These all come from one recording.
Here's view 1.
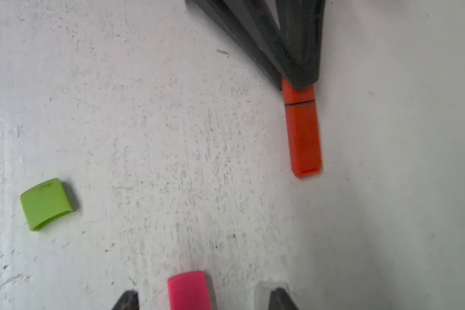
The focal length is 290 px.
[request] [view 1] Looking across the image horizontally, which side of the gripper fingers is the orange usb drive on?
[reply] Right.
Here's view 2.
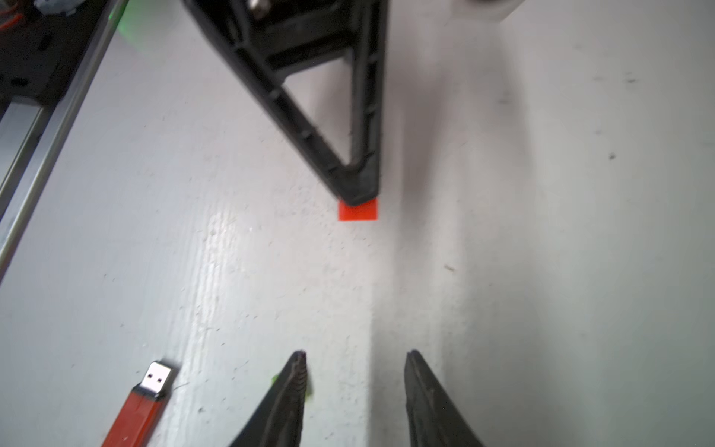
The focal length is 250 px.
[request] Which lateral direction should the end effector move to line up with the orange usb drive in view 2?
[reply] Left.
